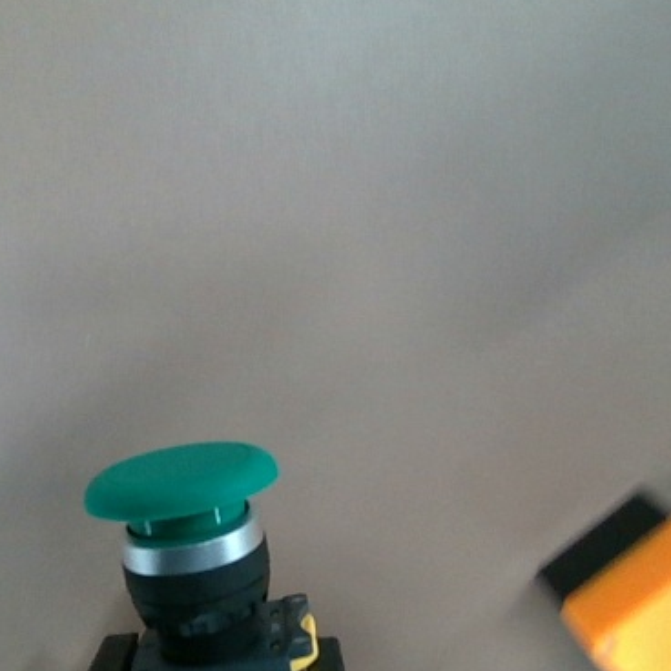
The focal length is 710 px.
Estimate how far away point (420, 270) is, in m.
0.315
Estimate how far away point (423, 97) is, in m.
0.291
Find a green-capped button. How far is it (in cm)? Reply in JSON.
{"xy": [183, 493], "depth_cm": 13.3}
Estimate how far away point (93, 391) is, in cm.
32.5
